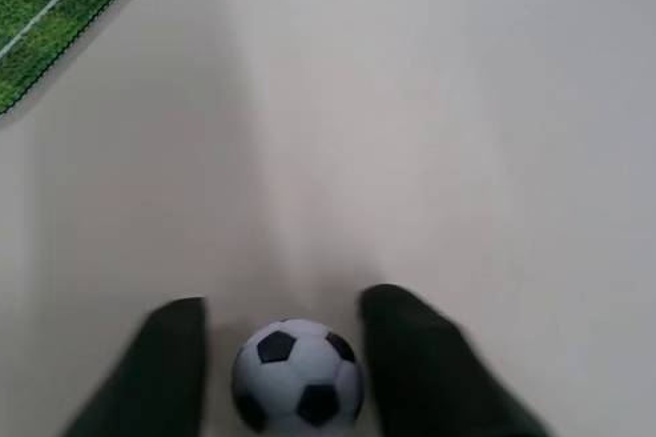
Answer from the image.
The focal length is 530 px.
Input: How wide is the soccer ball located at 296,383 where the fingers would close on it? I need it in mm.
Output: ~22 mm
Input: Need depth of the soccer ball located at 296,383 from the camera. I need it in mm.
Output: ~81 mm
